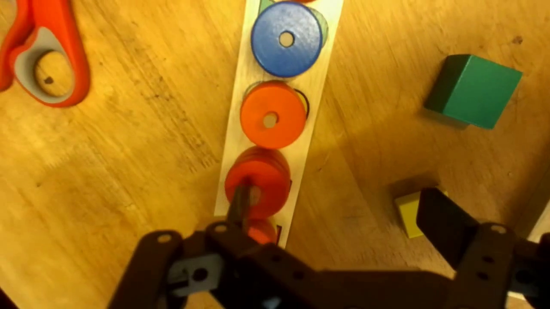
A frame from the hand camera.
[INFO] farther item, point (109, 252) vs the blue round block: point (109, 252)
